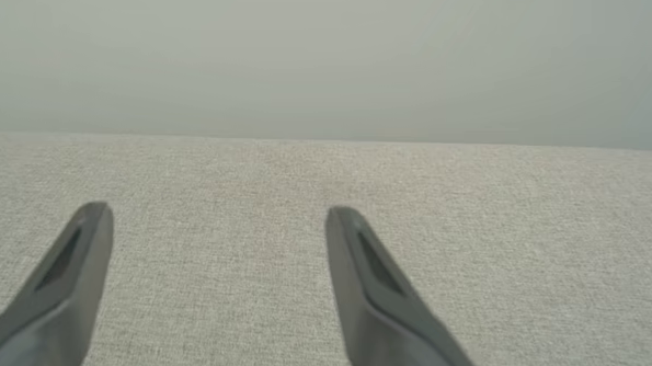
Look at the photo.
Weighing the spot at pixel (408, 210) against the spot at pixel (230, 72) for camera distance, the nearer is the spot at pixel (408, 210).
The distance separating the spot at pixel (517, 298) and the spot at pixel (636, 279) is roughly seven centimetres.
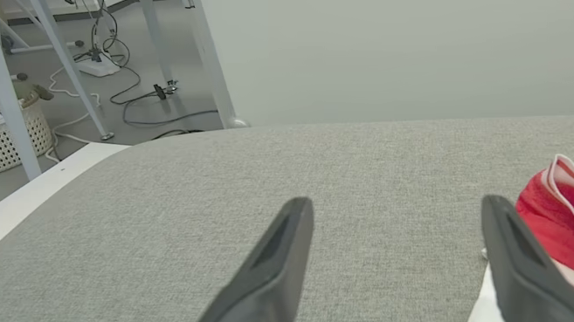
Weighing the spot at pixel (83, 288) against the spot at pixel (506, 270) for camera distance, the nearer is the spot at pixel (506, 270).
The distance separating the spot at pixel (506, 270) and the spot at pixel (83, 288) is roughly twenty-seven centimetres.
